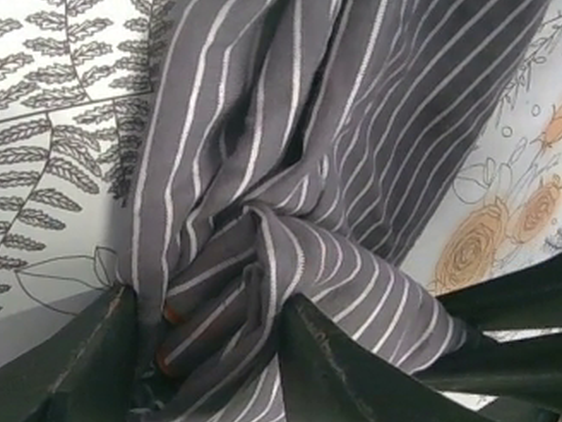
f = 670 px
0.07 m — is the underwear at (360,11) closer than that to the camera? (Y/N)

N

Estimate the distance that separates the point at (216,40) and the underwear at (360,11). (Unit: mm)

31 mm

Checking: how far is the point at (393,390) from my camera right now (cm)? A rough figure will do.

9 cm

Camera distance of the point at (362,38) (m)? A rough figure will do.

0.14 m

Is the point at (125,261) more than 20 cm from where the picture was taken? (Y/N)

N

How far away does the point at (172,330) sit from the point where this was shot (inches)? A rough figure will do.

6 in

